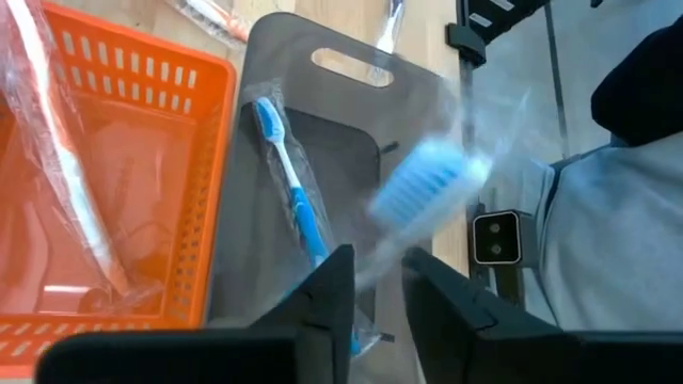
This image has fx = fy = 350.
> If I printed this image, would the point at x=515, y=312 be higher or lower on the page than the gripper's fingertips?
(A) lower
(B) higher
A
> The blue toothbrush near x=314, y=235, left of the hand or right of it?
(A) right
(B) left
B
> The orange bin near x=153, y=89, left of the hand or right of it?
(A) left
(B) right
A
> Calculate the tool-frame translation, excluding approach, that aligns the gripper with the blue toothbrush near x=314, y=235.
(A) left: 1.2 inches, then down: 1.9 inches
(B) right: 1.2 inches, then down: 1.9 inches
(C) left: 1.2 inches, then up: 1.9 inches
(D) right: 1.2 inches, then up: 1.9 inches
A
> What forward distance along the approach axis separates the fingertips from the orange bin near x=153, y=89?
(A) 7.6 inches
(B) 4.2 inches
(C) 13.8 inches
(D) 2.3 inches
B
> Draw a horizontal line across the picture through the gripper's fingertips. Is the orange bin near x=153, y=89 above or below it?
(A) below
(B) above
B
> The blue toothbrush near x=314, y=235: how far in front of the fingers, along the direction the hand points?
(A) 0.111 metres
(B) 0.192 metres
A
